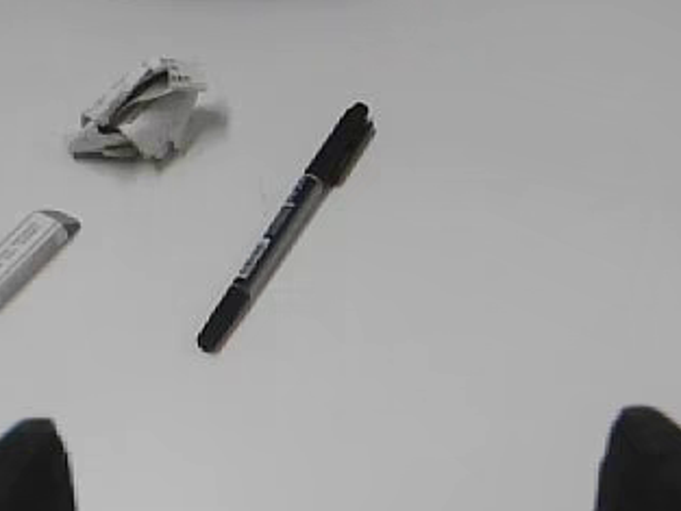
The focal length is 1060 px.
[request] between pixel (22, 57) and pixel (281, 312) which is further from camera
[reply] Looks like pixel (22, 57).
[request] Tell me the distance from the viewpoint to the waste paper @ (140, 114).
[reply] 45.2 centimeters.
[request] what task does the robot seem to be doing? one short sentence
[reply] It looks like it's getting ready to pick up items from a white tabletop.
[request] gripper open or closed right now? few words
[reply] open, jaws wide apart
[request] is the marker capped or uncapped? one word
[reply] capped
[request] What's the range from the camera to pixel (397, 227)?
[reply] Close to 43.9 centimeters.
